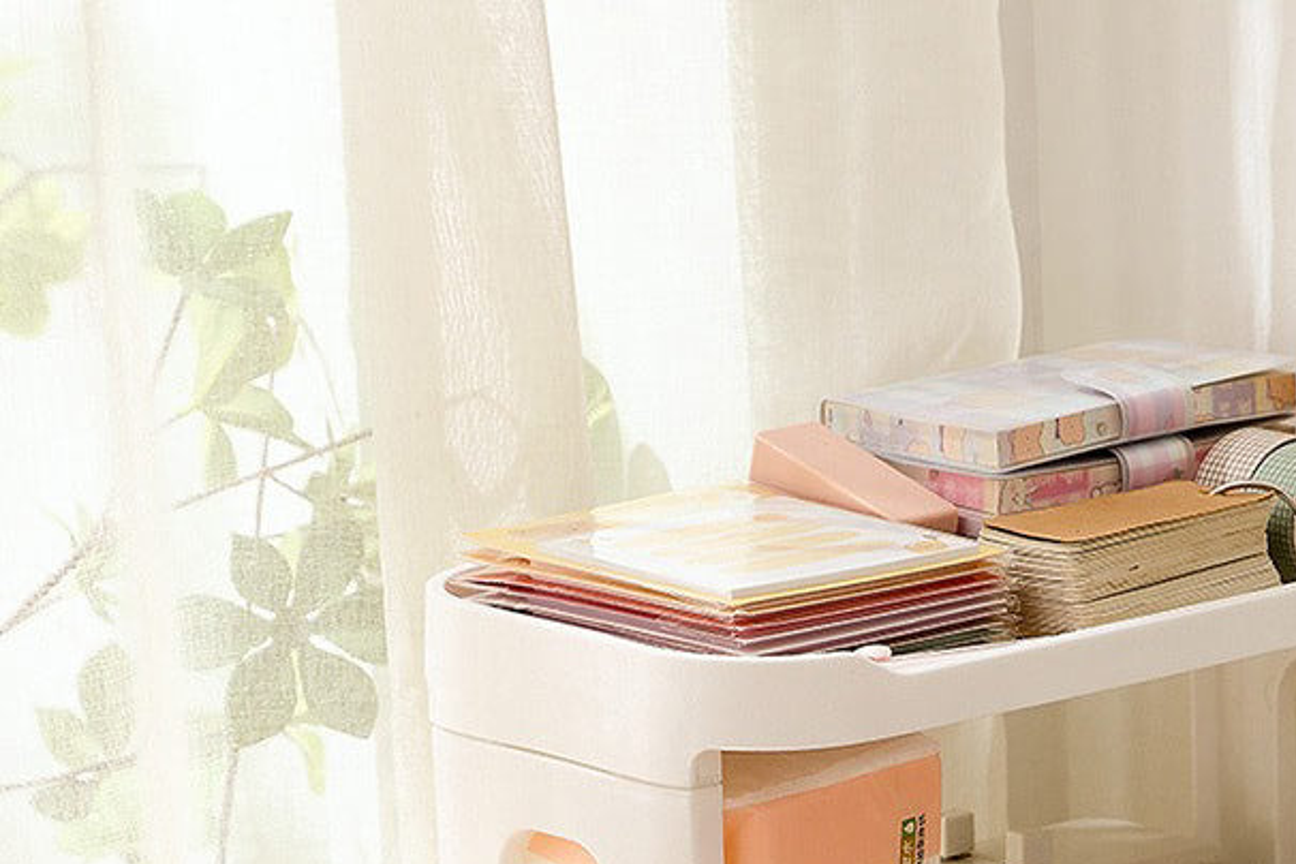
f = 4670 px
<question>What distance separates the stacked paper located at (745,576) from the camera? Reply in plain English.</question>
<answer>About 1.38 m.</answer>
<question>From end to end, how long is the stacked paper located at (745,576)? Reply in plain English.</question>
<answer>That's around 0.17 m.</answer>
